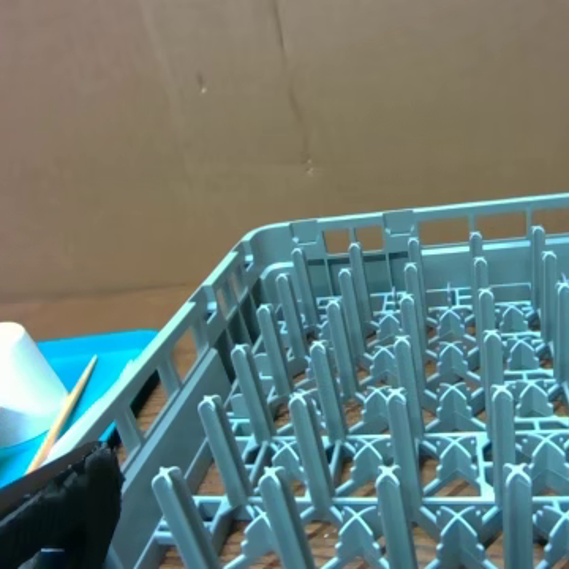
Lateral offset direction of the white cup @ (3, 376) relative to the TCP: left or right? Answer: left
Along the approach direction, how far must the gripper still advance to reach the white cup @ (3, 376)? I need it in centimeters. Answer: roughly 26.4 cm
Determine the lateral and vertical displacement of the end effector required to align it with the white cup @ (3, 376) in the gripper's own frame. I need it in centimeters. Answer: left: 28.5 cm; down: 16.6 cm
